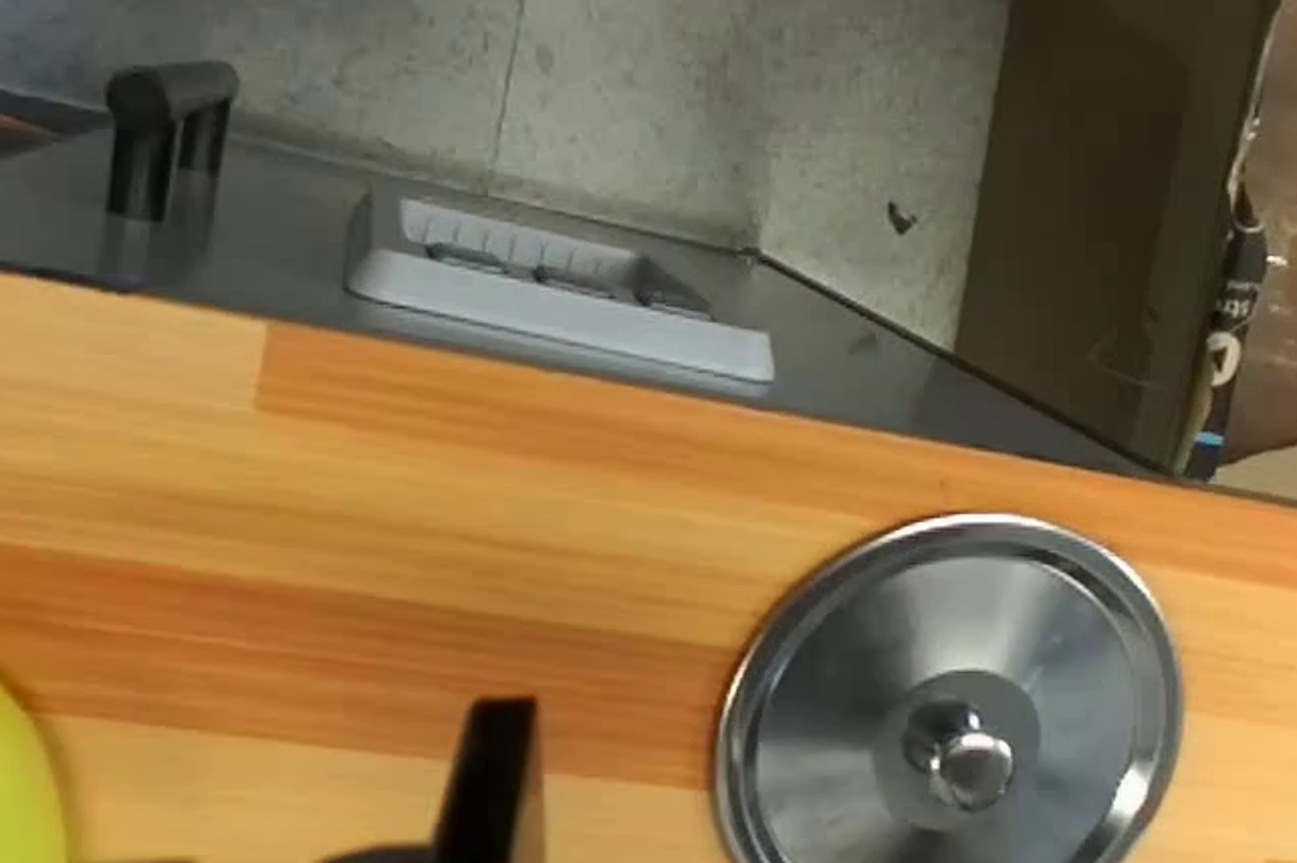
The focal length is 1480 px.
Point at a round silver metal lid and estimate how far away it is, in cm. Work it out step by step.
Location: (953, 704)
Edges: (728, 845), (1165, 627)
Size in pixels = sqrt((1165 - 728)^2 + (845 - 627)^2) = 488 px
Actual size ≈ 10.0 cm
Depth = focal length * actual size / size in pixels = 1480 * 10.0 / 488 = 30.3 cm
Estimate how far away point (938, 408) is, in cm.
33.6
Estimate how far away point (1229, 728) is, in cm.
31.7
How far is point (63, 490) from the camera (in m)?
0.254
